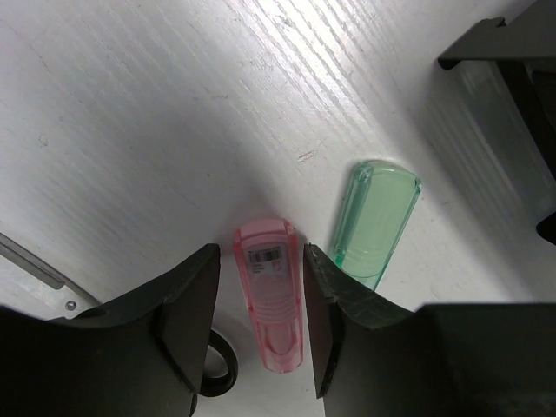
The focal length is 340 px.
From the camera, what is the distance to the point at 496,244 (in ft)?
0.546

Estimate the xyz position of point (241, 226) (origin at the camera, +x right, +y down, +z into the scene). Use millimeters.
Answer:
(-13, 6, 147)

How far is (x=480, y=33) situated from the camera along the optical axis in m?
0.117

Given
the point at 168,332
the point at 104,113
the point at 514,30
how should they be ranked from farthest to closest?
the point at 104,113 > the point at 514,30 > the point at 168,332

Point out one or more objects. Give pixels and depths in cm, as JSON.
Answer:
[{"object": "black-handled scissors", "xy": [217, 369], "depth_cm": 18.0}]

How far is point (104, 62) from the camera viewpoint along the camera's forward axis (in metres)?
0.117

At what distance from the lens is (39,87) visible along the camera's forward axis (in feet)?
0.385

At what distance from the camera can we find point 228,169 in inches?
5.38

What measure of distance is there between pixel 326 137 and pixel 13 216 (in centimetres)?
12.9

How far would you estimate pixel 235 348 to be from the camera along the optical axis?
0.578 feet

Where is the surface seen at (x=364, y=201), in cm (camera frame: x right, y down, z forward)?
(3.7, -0.4, 13.6)

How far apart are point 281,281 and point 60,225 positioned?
0.310ft

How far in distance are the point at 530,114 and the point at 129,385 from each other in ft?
0.532

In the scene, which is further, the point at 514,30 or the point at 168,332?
the point at 514,30

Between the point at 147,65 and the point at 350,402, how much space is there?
11.8 cm

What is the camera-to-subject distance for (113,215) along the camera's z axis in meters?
0.139

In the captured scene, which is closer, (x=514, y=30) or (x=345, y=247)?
(x=514, y=30)

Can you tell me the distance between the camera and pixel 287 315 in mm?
154
